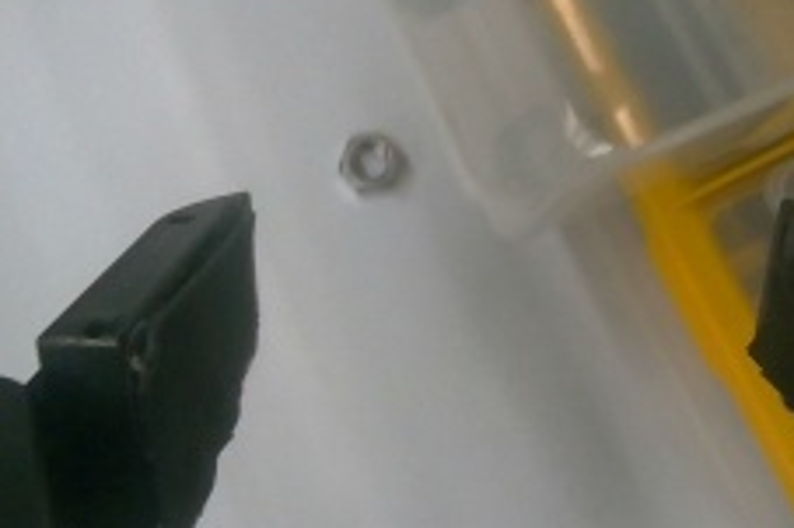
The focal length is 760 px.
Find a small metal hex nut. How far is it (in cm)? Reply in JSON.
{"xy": [372, 162], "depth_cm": 28.8}
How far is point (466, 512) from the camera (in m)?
0.266
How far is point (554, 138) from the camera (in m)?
0.295
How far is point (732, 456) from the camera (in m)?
0.276
